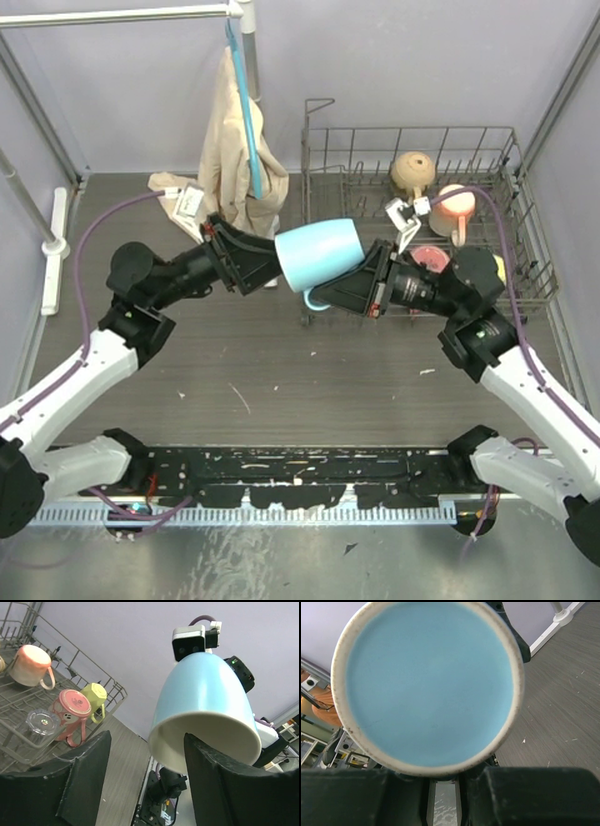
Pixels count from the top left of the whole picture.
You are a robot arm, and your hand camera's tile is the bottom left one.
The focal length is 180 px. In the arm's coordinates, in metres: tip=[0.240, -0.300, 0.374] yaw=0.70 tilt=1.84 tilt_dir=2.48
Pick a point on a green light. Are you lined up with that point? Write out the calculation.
Green light: pixel (233, 662)
Spot straight below the gripper: (146, 735)
Gap right in the image ≈ 0.105 m
Gap up in the image ≈ 0.185 m
Image right, in the arm's axes = (cos(yaw), sin(yaw)) = (cos(0.70), sin(0.70)) = (0.765, 0.644)
Image up, in the arm's axes = (-sin(yaw), cos(yaw)) = (-0.644, 0.765)
Move = gap right × image right + gap up × image up = 0.105 × (0.765, 0.644) + 0.185 × (-0.644, 0.765) = (-0.039, 0.209) m
New position = tip + move = (0.240, -0.300) + (-0.039, 0.209) = (0.201, -0.091) m
Length of the move = √((-0.039)² + 0.209²) = 0.213 m
Lined up (within 0.02 m)? 0.213 ≥ 0.02, so no
